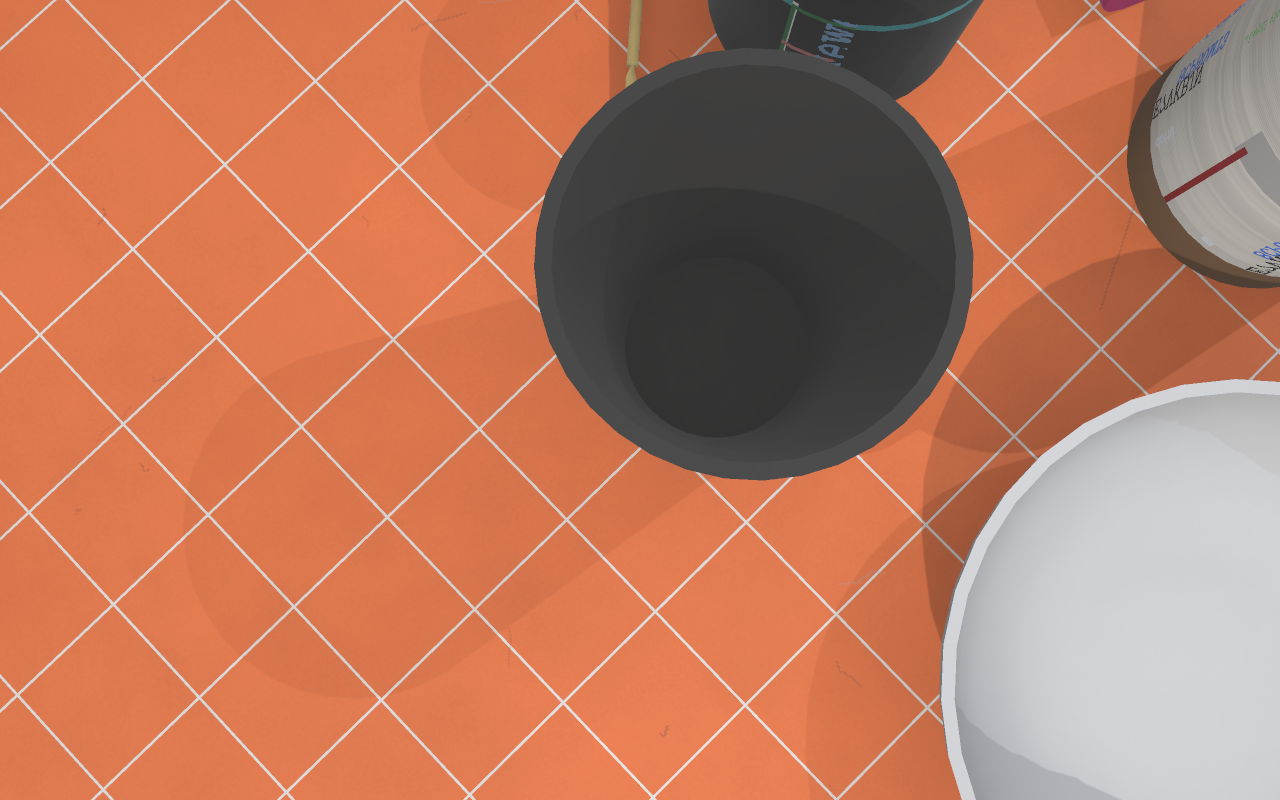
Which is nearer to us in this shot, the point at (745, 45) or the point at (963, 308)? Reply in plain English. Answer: the point at (963, 308)
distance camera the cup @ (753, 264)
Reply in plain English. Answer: The cup @ (753, 264) sits about 12.4 inches away.
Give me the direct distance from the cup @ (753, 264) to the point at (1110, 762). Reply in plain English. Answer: Roughly 6.0 inches in a straight line.
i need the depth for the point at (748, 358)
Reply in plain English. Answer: The depth is 12.3 inches.
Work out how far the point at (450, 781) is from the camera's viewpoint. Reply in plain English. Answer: 12.1 inches.
